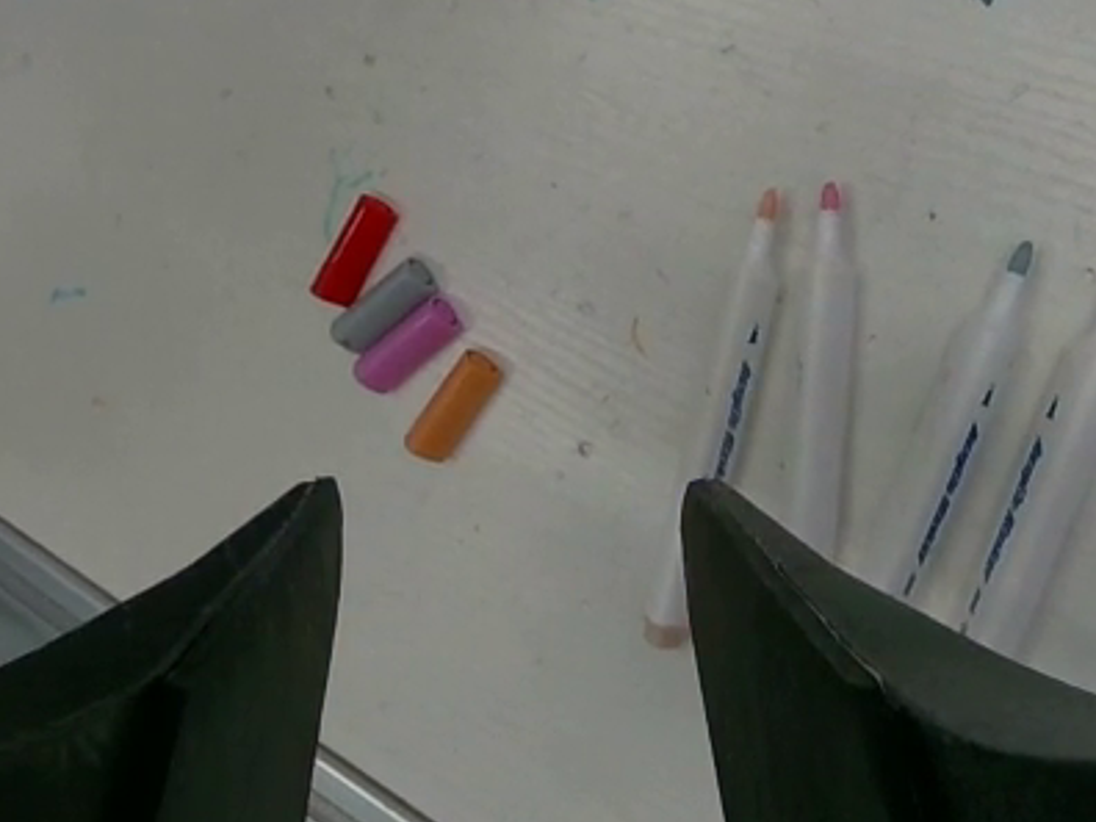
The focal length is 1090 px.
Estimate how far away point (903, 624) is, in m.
0.091
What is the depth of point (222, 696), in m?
0.086
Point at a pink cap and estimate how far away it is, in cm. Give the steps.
Pixel: (427, 330)
Endpoints: (364, 383), (453, 308)
Size in the image = √((453 − 364)² + (383 − 308)²) = 116 px
Physical size ≈ 3.2 cm
Distance from the camera = focal length × physical size ÷ size in the image = 1090 × 3.2 ÷ 116 = 30.1 cm
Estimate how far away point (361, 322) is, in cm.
29.4
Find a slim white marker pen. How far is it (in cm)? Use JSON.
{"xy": [961, 411], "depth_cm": 23.9}
